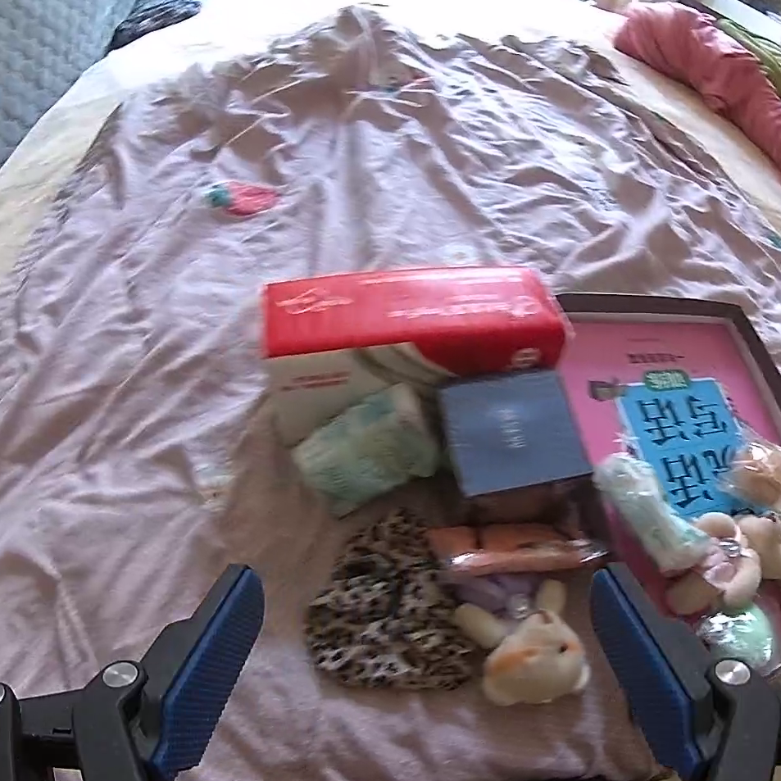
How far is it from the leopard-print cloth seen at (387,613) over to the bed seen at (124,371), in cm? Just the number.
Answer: 25.4
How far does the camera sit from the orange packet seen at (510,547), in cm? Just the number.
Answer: 26.2
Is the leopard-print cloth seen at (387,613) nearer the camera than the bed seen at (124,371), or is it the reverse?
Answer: leopard-print cloth
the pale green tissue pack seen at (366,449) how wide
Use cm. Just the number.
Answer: 5.3
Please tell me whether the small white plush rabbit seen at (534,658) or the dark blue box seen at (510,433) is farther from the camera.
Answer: dark blue box
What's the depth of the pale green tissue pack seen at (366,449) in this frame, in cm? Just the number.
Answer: 27.6
